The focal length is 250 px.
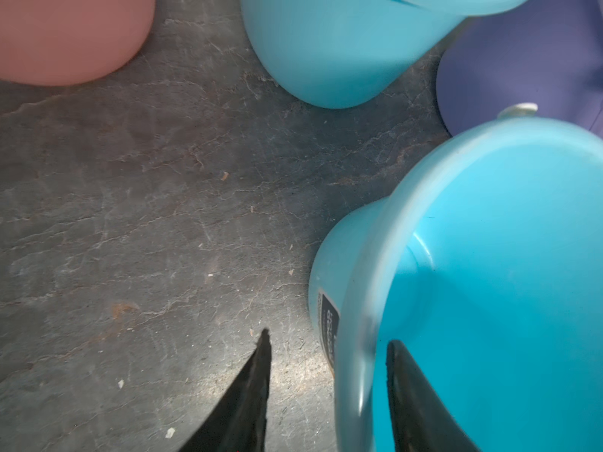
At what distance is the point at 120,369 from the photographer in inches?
9.32

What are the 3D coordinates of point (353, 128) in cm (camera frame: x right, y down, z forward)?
(6.1, -10.6, 28.6)

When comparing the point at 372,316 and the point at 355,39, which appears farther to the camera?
the point at 355,39

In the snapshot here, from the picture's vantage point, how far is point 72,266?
0.232 meters

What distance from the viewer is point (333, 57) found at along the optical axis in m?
0.176

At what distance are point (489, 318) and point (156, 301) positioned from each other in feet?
0.905

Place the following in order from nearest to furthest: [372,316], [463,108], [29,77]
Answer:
1. [372,316]
2. [29,77]
3. [463,108]

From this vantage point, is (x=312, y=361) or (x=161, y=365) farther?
(x=312, y=361)

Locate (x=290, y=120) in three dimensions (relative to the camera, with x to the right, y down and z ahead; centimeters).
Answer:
(-1.0, -10.7, 27.2)

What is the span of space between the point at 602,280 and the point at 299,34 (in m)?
0.220

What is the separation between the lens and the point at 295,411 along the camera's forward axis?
26.5 centimetres

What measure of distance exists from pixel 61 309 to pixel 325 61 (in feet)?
0.927

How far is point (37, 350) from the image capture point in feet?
0.742

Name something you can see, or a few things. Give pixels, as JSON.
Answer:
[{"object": "dark label", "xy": [328, 332]}]

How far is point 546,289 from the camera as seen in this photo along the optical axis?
13.7cm

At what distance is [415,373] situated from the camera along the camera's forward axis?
0.232 ft

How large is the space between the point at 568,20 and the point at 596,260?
161 mm

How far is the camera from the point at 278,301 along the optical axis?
26.4cm
